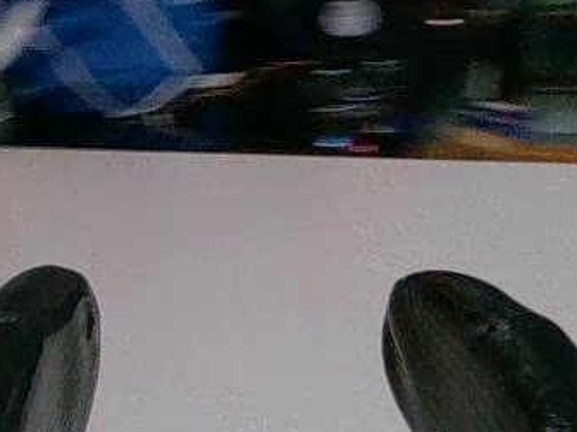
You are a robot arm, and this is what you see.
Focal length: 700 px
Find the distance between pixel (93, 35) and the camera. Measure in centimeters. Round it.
85 cm
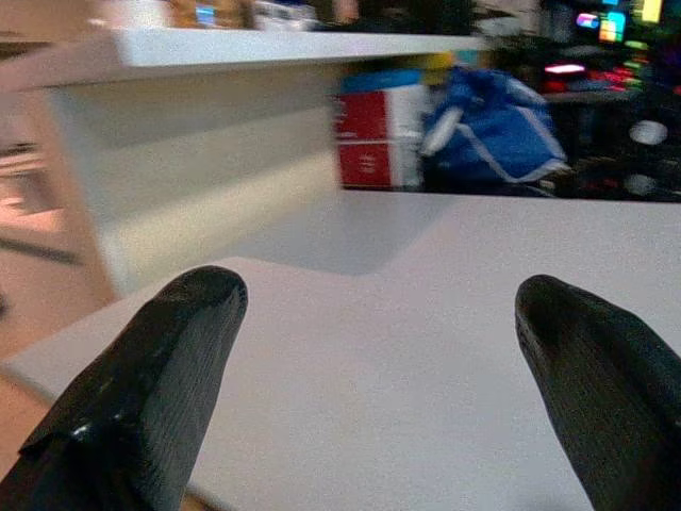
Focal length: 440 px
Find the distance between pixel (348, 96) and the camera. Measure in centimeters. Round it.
92 cm
